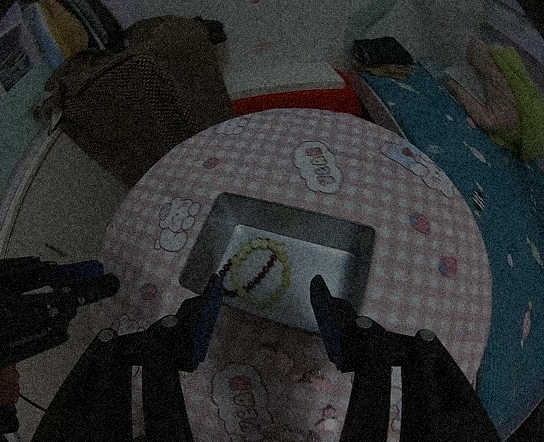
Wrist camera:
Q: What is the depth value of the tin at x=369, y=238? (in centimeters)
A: 17.5 centimetres.
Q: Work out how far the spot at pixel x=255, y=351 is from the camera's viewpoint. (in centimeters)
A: 19.2 centimetres.
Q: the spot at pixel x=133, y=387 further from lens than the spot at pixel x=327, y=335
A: Yes.
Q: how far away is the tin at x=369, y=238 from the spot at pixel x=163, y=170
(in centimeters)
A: 31.4 centimetres.
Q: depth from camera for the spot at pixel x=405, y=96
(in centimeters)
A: 80.2 centimetres.
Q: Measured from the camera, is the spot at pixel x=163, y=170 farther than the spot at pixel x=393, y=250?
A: Yes.
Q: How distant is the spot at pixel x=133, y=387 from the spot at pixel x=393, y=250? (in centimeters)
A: 35.0 centimetres.
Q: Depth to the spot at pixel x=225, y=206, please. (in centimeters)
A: 21.5 centimetres.
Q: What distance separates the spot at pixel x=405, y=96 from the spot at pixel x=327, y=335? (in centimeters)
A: 114.6 centimetres.
